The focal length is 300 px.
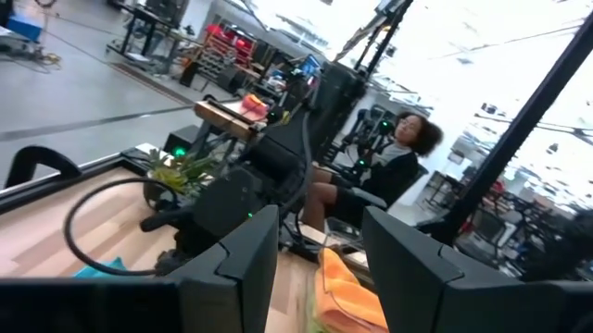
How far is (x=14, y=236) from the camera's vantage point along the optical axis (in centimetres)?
38.8

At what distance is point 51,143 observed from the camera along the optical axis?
2.14 metres

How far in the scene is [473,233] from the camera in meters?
4.09

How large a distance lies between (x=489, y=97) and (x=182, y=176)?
16.489 ft

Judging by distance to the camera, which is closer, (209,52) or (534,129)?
(534,129)

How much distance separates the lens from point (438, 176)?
489.0 cm

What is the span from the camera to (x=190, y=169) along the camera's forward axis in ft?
2.00

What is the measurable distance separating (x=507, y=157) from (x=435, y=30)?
176.85 inches

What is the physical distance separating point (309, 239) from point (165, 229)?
338 mm

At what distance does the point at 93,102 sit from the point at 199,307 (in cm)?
382.4

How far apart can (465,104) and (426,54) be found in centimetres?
95.6

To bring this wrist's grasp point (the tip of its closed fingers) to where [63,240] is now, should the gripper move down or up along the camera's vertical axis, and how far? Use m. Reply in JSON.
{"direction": "down", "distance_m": 0.082}

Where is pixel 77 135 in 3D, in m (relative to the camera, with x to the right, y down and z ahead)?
(-1.794, -0.272, 2.410)

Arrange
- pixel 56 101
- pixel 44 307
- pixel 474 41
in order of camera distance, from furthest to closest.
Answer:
pixel 474 41 > pixel 56 101 > pixel 44 307

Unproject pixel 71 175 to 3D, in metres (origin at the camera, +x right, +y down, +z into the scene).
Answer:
(-0.398, 0.011, 0.522)

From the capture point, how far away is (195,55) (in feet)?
16.94

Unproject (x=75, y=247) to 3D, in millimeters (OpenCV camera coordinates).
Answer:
(-311, 110, 414)

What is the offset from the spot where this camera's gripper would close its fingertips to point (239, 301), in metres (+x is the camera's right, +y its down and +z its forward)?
(-0.022, 0.007, -0.052)

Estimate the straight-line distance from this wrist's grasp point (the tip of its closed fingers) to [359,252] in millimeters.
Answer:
673

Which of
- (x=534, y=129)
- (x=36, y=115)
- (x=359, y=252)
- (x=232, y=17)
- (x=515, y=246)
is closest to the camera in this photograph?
(x=534, y=129)

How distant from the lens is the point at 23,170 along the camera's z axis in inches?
19.78

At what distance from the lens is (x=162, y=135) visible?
10.719ft

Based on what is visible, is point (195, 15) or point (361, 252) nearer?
point (361, 252)

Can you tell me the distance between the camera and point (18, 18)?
3152 millimetres

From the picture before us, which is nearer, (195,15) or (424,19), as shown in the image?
(424,19)

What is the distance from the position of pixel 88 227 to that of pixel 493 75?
522.1 centimetres

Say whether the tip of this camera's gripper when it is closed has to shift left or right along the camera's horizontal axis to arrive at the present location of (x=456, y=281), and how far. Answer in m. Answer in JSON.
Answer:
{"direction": "right", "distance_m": 0.020}
